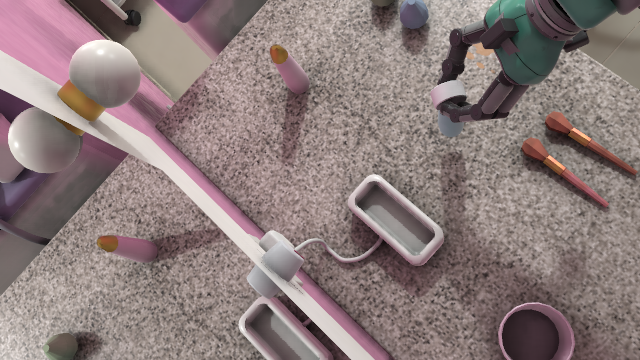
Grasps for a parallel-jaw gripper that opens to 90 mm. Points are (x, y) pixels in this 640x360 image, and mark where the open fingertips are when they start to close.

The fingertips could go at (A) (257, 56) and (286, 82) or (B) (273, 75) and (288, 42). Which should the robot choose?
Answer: B

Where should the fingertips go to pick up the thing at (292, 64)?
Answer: [[265, 77], [302, 44]]

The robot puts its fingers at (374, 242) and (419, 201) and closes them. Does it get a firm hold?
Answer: Yes

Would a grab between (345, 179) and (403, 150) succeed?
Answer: No

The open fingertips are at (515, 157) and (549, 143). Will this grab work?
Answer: Yes

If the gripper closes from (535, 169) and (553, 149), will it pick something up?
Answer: Yes

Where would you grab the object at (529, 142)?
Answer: [[555, 184], [575, 164]]

